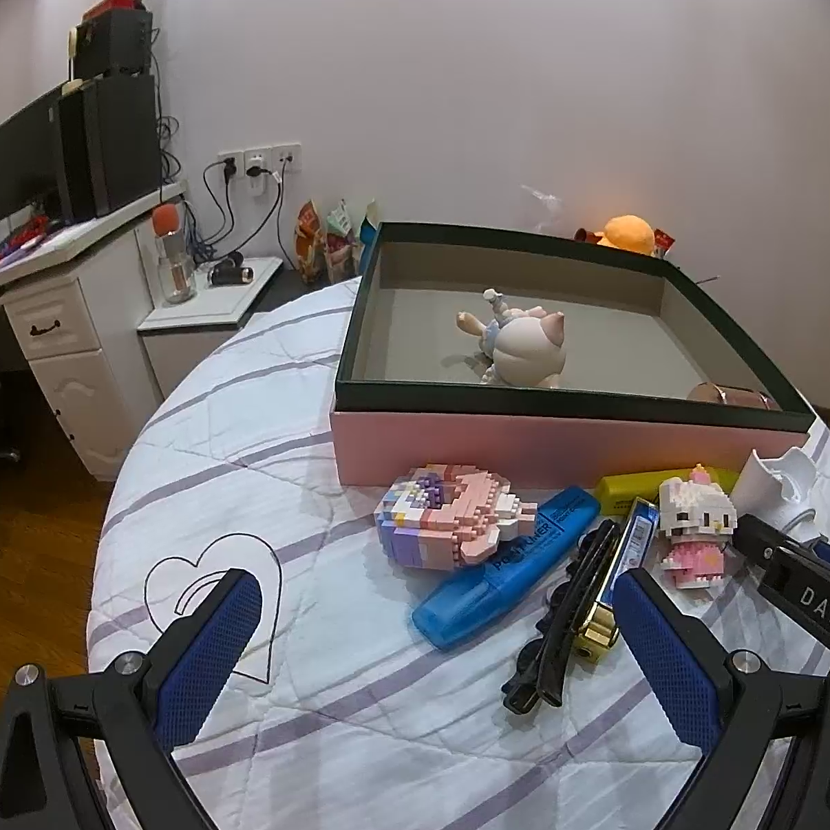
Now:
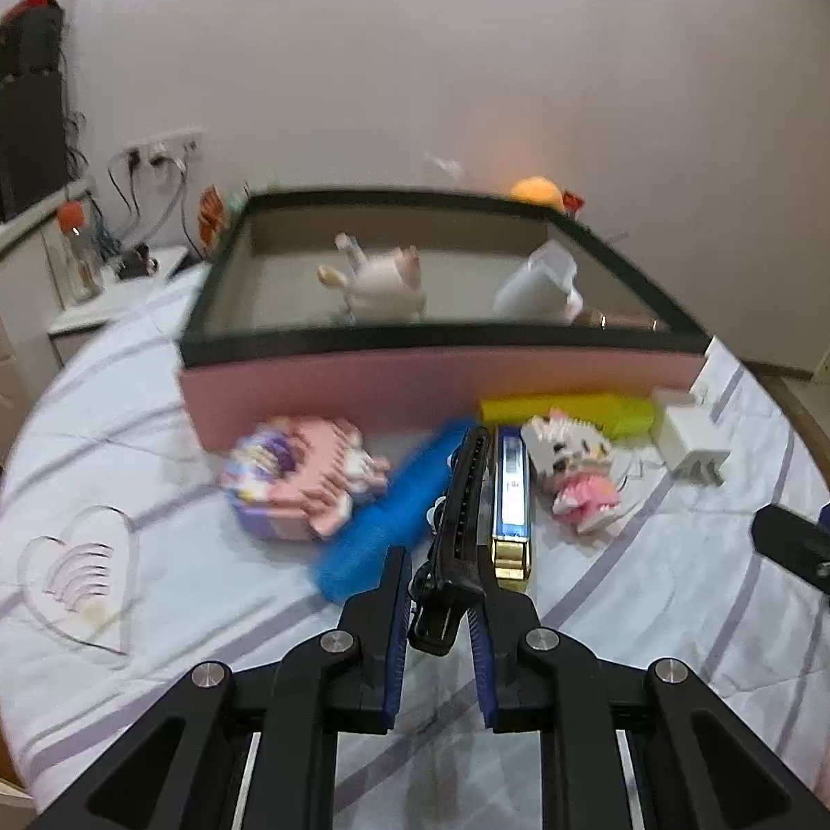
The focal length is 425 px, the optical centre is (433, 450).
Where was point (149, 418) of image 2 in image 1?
[287, 446]
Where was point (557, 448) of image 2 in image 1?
[680, 517]
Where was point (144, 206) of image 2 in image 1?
[238, 215]
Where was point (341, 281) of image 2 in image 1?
[480, 330]
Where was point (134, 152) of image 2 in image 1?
[230, 160]
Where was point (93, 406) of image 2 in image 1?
[223, 426]
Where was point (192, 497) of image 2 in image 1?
[339, 534]
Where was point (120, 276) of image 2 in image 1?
[213, 281]
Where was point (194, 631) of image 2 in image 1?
[345, 665]
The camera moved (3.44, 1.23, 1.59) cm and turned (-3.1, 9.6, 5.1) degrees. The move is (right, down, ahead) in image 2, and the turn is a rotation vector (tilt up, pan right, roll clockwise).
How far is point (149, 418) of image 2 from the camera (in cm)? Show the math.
Same point in image 1: (287, 446)
Lens distortion: too large to triangulate
Depth ≈ 18.1 cm
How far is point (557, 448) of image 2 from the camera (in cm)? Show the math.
Same point in image 1: (680, 517)
Lens distortion: too large to triangulate
Depth ≈ 16.9 cm
